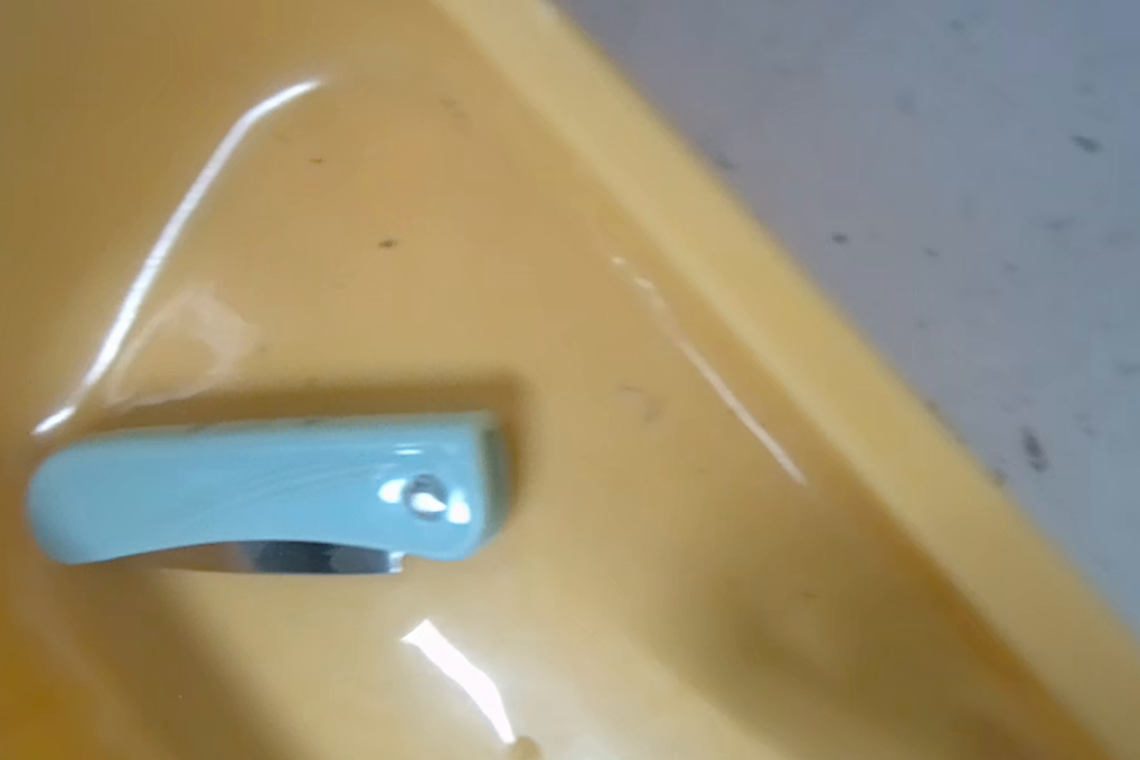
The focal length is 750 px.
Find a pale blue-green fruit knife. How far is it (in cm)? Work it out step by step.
Pixel: (326, 494)
Edges: (264, 422), (269, 571)
Size in pixels = sqrt((269 - 264)**2 + (571 - 422)**2) = 149 px
True size ~ 2.6 cm
Distance = focal length * true size / size in pixels = 750 * 2.6 / 149 = 13.1 cm
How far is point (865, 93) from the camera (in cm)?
10.7
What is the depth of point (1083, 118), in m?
0.10
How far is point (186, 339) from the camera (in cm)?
13.4
